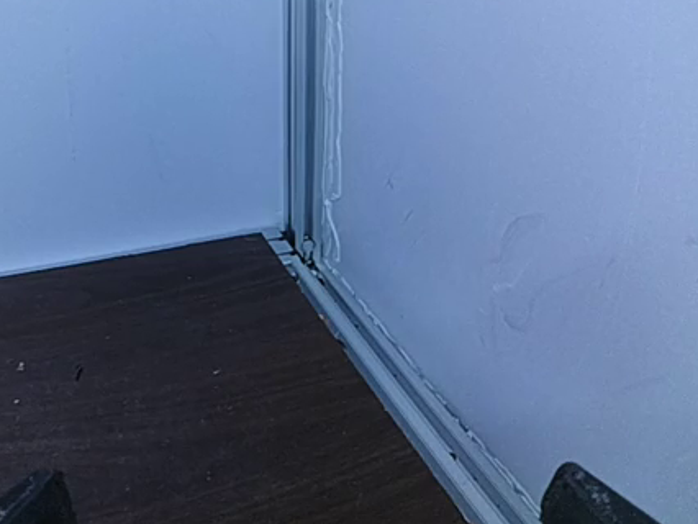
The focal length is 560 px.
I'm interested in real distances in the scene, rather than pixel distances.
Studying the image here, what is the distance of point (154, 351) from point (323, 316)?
0.132 metres

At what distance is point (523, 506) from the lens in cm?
28.0

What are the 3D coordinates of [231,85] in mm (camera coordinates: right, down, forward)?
(-104, -157, 473)

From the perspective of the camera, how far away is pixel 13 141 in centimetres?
40.4

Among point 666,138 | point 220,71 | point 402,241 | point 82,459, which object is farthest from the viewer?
point 220,71

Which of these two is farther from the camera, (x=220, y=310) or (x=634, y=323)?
(x=220, y=310)

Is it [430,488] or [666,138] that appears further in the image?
[430,488]

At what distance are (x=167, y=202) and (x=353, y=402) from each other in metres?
0.273

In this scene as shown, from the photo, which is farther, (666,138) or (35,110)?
(35,110)

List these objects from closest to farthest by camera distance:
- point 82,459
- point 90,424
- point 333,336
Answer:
point 82,459 < point 90,424 < point 333,336

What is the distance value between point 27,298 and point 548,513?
0.428 metres

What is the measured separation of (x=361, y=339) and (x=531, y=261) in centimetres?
16.2

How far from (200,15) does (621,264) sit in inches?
14.99

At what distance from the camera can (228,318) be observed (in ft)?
1.326

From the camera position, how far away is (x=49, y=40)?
15.00 inches

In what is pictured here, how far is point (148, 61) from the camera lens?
16.87 inches

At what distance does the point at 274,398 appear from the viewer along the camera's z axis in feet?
1.103

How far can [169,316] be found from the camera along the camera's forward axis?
400mm

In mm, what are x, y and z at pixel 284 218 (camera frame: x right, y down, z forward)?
(-65, -44, 559)

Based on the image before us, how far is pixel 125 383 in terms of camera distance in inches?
13.11

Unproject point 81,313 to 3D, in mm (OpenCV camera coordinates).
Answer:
(-204, 43, 392)

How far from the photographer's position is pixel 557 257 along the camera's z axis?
0.916ft

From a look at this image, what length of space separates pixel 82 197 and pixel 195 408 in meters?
0.248
